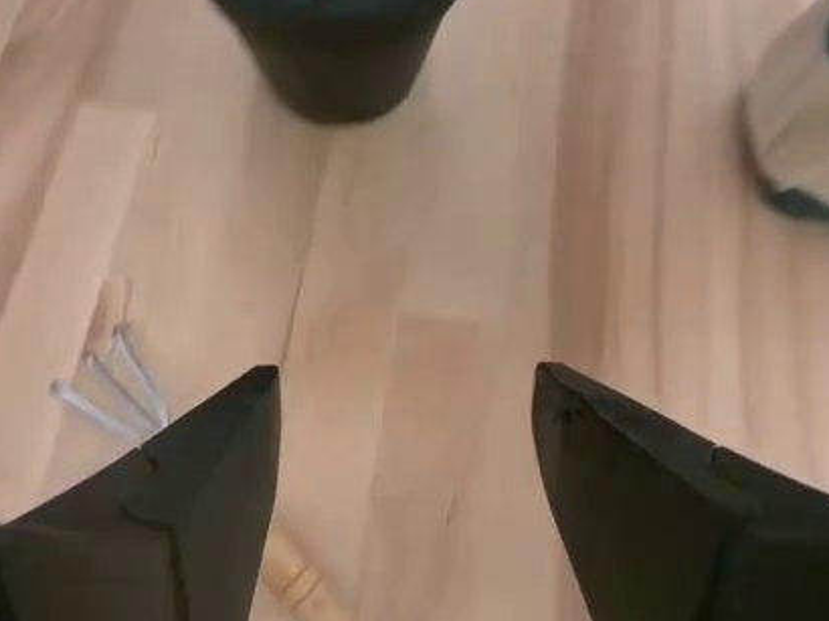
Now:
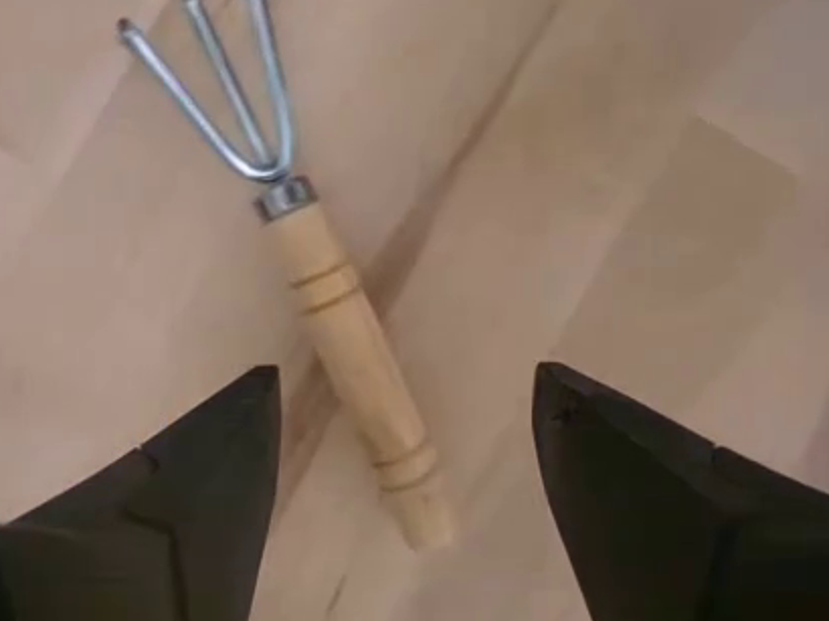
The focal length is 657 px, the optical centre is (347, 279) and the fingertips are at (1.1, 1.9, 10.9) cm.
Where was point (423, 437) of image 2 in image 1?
[300, 563]
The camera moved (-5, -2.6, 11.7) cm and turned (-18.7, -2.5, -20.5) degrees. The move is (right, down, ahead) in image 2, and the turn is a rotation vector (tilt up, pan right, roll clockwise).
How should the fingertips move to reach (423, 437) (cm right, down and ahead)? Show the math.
Match in image 1: (300, 563)
Lens distortion: small
With the camera's turn undone = (300, 563) rotated by (18.7, 2.5, 20.5) degrees = (278, 310)
Disparity in x = 278 - 423 = -145 px
Pixels from centre = 278 - 347 = -69 px
Depth = (focal length · move right - pixels from centre · move ahead) / disparity = (657 · (-5) - (-69) · 11.7) / (-145) = (-3285 - (-807.3)) / (-145) = -2477.7 / (-145) = 17.1 cm
Right of the camera = (x - centre x) · depth / focal length = (423 - 347) · 17.1 / 657 = 2.0 cm
Down from the camera = (y - centre y) · depth / focal length = (437 - 279) · 17.1 / 657 = 4.1 cm
Offset = (right, down, depth) - fingertips = (2.0, 4.1, 17.1) - (1.1, 1.9, 10.9) = (0.9, 2.2, 6.2) cm
Between the fingers? no
